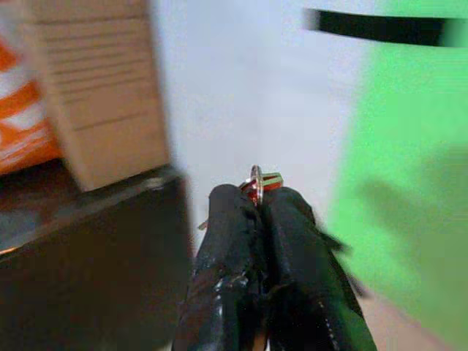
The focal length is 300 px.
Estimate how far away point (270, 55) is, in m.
0.34
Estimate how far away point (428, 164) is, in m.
0.25
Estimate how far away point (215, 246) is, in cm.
6.5
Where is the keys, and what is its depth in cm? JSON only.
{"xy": [257, 185], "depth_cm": 9.3}
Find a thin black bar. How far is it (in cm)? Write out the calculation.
Location: (380, 28)
Edges: (373, 40), (375, 16)
Size in the image = √((375 − 373)² + (40 − 16)²) = 24 px
Physical size ≈ 1.8 cm
Depth = focal length × physical size ÷ size in the image = 300 × 1.8 ÷ 24 = 22.5 cm
